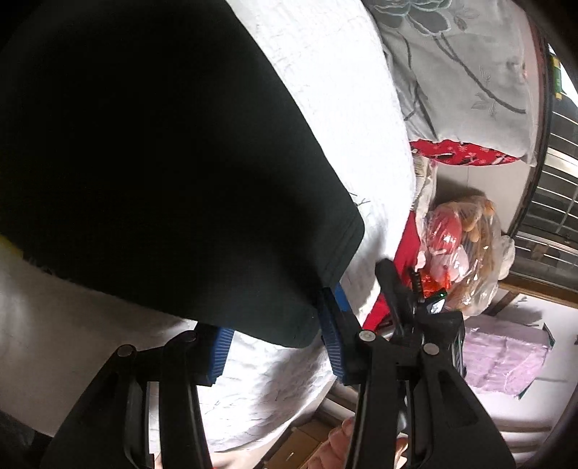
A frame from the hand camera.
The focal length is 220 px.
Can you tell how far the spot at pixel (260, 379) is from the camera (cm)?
Approximately 14.7 centimeters.
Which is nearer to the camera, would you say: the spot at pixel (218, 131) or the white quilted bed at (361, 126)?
The spot at pixel (218, 131).
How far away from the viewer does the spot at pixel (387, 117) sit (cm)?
Approximately 22.2 centimeters.
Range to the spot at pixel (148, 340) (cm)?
Approximately 8.1 centimeters.
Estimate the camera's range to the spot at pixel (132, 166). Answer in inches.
Approximately 2.4 inches.
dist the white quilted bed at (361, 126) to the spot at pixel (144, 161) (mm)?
Approximately 178 millimeters.
